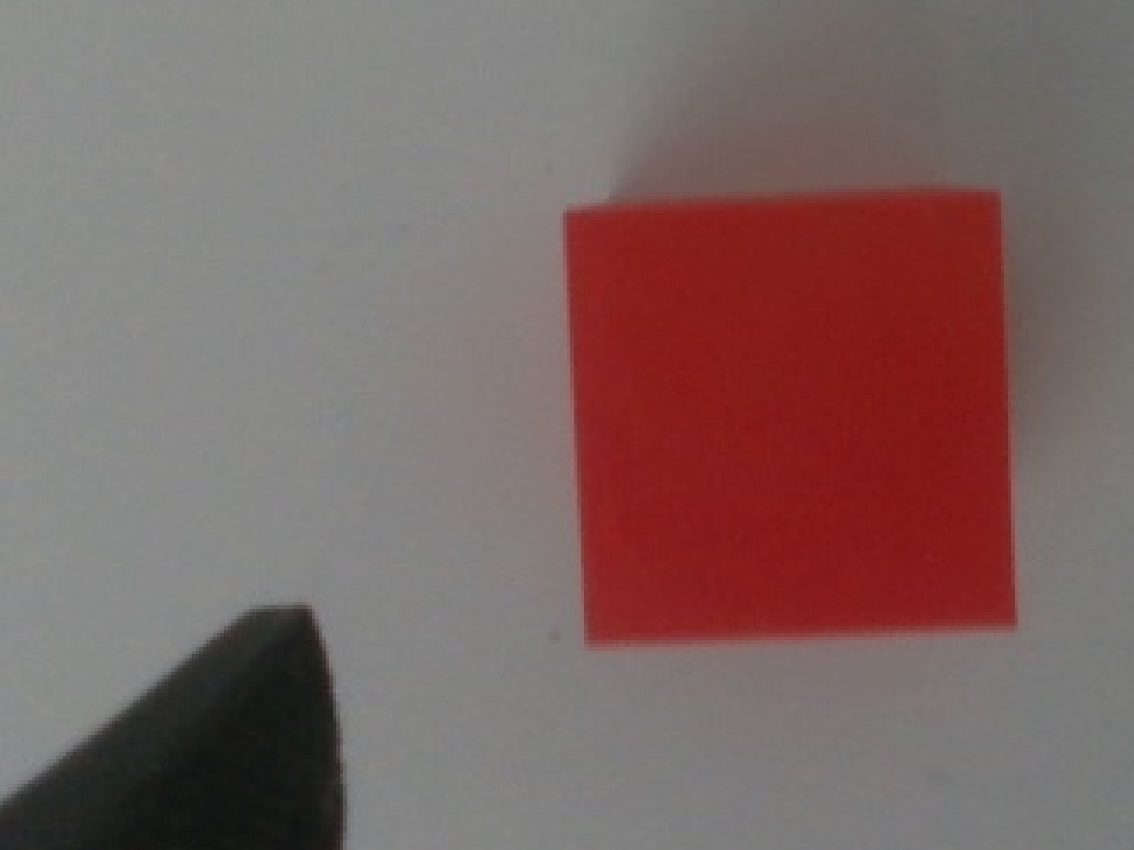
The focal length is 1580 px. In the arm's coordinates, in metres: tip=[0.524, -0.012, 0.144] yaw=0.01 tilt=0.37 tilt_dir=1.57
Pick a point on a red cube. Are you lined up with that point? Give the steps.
Red cube: pixel (785, 316)
Spot straight below the gripper: (826, 547)
Error right in the picture ≈ -0.004 m
Error up in the picture ≈ 0.027 m
Picture right, in the arm's axes = (cos(yaw), sin(yaw)) = (cos(0.01), sin(0.01)) = (1.000, 0.010)
Picture up, in the arm's axes = (-sin(yaw), cos(yaw)) = (-0.010, 1.000)
Move = error right × picture right + error up × picture up = -0.004 × (1.000, 0.010) + 0.027 × (-0.010, 1.000) = (-0.004, 0.027) m
New position = tip + move = (0.524, -0.012) + (-0.004, 0.027) = (0.520, 0.015) m
Length of the move = √((-0.004)² + 0.027²) = 0.027 m
Lined up (within 0.02 m)? 0.027 ≥ 0.02, so no
